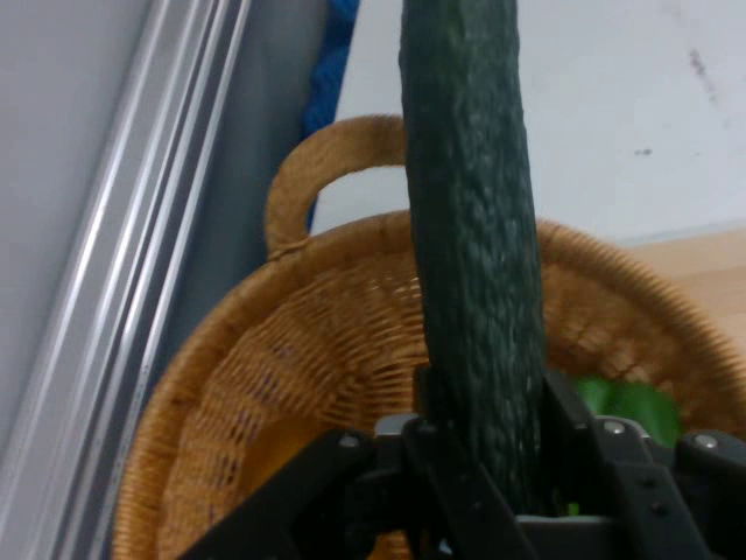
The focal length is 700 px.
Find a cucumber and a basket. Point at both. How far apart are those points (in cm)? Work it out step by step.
Cucumber: pixel (467, 152), depth: about 15.4 cm
Basket: pixel (311, 347), depth: about 35.6 cm
Difference across the image: about 8.1 cm
Depth difference = 35.6 - 15.4 = 20.2 cm
Straight-line distance = sqrt(difference across the image^2 + depth difference^2) = sqrt(8.1^2 + 20.2^2) = 21.8 cm
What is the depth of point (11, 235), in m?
0.480
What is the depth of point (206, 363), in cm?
32.5
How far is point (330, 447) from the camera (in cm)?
13.2
